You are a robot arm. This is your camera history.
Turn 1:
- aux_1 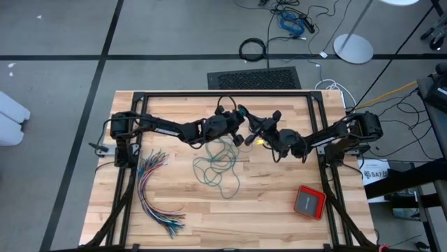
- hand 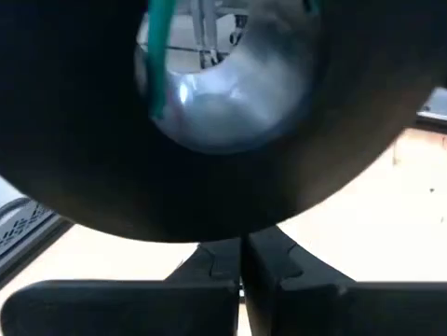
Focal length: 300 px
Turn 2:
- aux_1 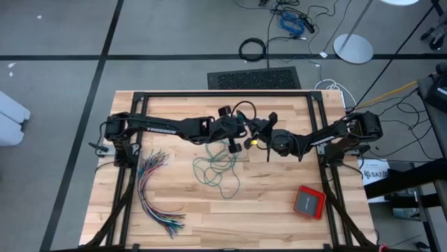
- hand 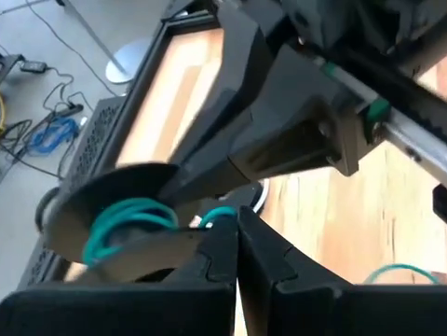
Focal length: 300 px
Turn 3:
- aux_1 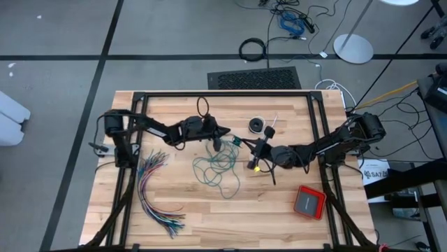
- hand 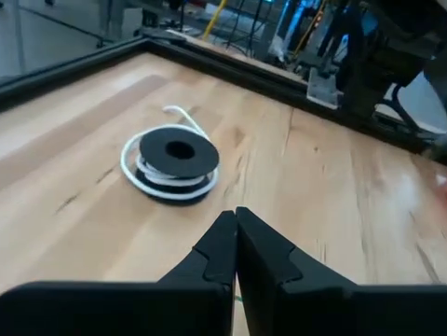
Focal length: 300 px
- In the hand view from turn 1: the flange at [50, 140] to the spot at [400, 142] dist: 41.9 centimeters
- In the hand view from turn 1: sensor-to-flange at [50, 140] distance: 3.9 centimeters
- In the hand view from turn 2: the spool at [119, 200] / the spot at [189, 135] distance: 3.8 centimeters
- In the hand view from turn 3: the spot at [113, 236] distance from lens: 20.8 centimeters
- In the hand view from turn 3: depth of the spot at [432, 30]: 18.8 centimeters
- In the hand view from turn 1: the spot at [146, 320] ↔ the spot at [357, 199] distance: 31.6 centimeters
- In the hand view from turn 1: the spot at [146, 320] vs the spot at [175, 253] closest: the spot at [146, 320]
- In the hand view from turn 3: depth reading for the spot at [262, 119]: 42.8 centimeters
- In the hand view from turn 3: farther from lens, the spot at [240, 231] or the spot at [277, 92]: the spot at [277, 92]
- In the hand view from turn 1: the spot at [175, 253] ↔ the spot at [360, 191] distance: 20.1 centimeters
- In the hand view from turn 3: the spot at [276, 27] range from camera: 194.9 centimeters
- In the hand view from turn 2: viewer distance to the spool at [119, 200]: 11.5 centimeters
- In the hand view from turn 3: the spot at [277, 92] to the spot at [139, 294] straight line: 49.0 centimeters
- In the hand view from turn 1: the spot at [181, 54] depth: 279.6 centimeters
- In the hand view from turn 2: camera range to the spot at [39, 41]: 259.0 centimeters
